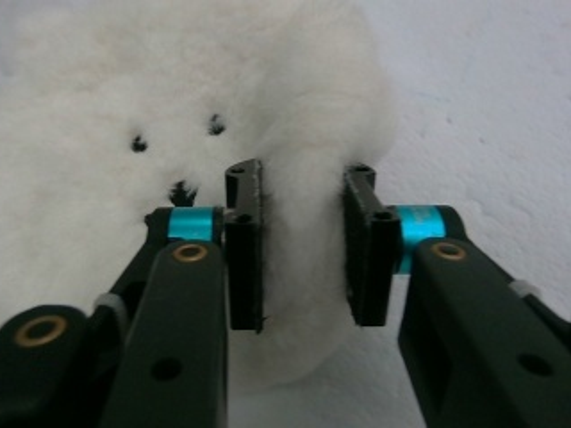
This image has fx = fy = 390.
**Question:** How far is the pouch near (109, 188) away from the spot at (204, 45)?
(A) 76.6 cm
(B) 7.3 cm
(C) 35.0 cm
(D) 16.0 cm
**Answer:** B

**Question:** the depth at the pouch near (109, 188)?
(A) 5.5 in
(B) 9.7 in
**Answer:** A

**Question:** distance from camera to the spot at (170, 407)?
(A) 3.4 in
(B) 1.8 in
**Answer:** B

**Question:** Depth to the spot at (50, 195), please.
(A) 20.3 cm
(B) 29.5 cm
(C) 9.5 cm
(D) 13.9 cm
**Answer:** D

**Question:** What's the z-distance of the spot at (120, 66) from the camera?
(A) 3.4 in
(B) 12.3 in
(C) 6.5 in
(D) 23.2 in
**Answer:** C

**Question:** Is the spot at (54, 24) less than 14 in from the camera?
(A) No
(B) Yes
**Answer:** B

